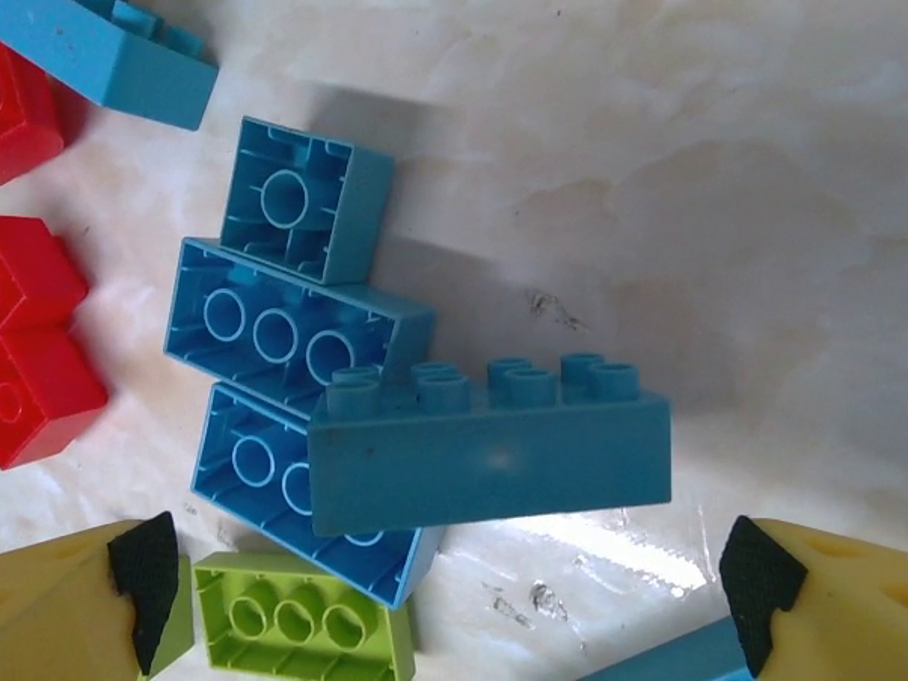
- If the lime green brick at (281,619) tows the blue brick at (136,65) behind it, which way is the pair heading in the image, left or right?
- Right.
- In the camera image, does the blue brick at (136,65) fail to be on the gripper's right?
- Yes.
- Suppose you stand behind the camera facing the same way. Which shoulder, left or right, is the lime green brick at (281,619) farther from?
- Right.
